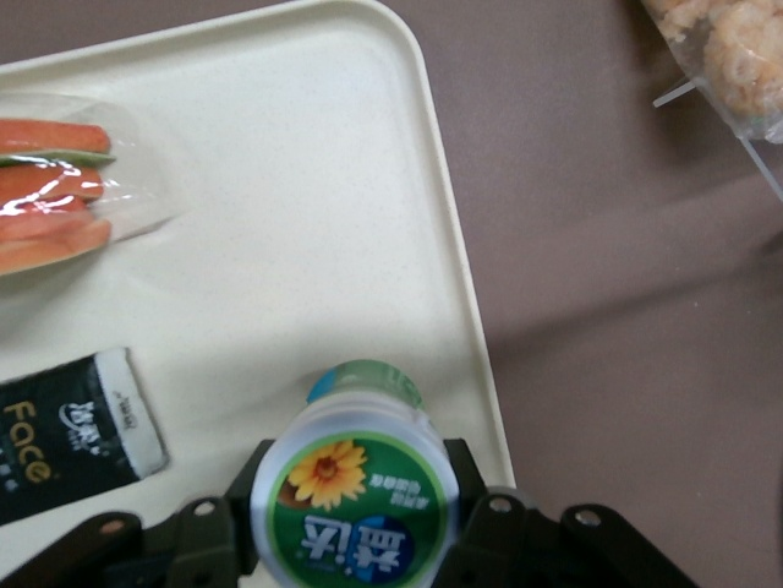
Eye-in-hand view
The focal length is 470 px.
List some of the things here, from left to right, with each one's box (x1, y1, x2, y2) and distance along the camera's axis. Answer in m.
1. white tray: [0, 0, 513, 576], 0.203 m
2. bag of carrot sticks: [0, 93, 176, 276], 0.185 m
3. black packet: [0, 348, 168, 524], 0.179 m
4. clear bag of snacks: [642, 0, 783, 143], 0.158 m

